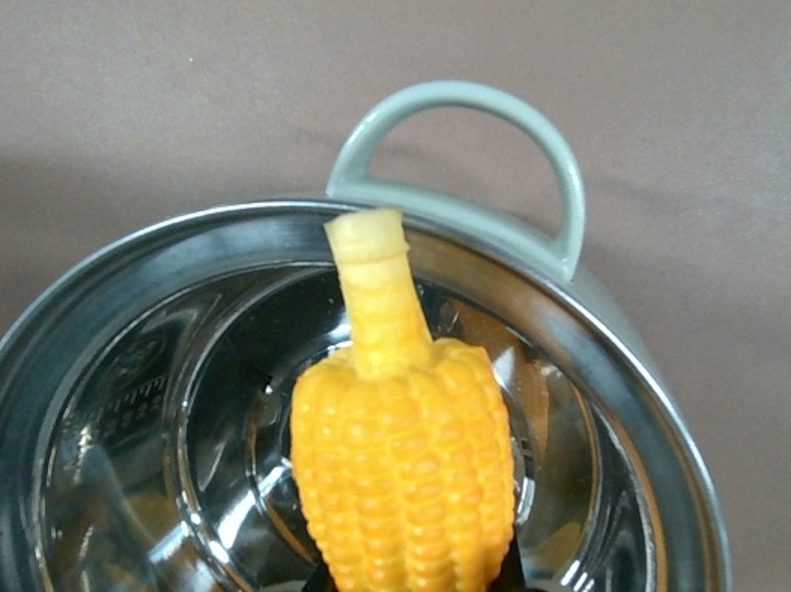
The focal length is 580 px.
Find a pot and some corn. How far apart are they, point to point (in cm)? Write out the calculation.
Pot: at (139, 493), depth ≈ 21.3 cm
Corn: at (399, 419), depth ≈ 11.2 cm
Offset across the image ≈ 11.5 cm
Depth offset = 21.3 - 11.2 = 10.1 cm
Total distance = sqrt(offset across the image^2 + depth offset^2) = sqrt(11.5^2 + 10.1^2) = 15.3 cm
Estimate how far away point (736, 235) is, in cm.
26.6
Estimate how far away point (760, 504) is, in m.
0.294
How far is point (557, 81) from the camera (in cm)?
25.9
